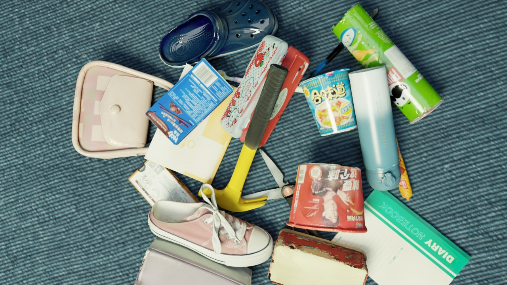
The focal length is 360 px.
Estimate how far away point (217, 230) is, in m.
0.617
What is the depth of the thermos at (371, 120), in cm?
65.0
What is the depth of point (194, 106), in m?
0.689
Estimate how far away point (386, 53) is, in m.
0.638
